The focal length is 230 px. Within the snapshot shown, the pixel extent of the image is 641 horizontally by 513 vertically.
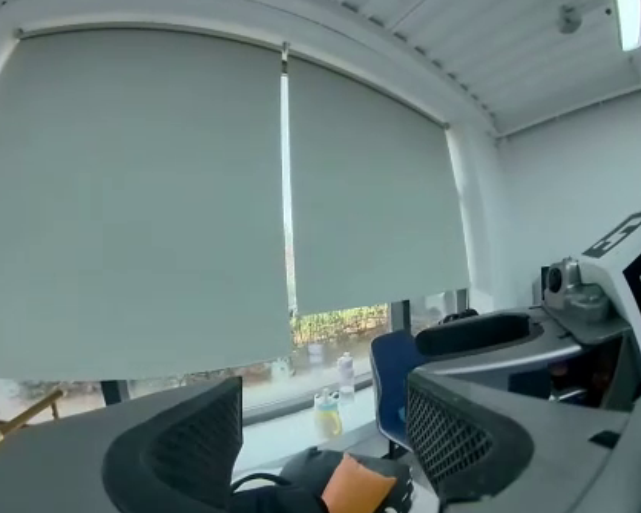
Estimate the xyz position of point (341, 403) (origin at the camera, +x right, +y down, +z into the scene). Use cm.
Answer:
(12.3, 91.9, 129.1)

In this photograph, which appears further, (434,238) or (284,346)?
(434,238)

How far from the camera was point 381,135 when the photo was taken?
1752 millimetres

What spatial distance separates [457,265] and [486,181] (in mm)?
1147

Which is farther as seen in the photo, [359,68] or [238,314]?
[359,68]

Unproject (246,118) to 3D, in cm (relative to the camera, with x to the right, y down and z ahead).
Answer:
(-43.7, -80.4, 121.6)

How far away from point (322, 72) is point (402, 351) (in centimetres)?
203.3

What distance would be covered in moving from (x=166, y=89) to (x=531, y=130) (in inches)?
166.66

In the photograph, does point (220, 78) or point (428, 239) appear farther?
point (428, 239)

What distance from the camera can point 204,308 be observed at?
3.306ft

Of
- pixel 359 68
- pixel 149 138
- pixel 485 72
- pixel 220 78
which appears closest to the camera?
pixel 149 138

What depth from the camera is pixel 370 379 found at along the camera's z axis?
153.9cm

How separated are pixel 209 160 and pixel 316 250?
758 mm

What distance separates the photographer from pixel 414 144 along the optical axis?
1.998 meters

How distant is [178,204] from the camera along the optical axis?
1009mm

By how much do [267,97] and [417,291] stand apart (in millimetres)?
1753

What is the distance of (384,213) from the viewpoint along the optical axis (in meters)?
1.637

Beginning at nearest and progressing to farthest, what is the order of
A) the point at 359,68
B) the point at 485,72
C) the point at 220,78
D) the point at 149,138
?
the point at 149,138, the point at 220,78, the point at 359,68, the point at 485,72

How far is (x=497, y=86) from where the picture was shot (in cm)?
200.5

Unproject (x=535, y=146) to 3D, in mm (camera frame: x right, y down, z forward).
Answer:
(3033, -1606, 2362)

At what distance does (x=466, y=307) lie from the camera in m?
2.268

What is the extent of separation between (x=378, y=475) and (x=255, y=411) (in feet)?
2.587

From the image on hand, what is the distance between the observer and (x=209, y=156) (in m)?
1.100
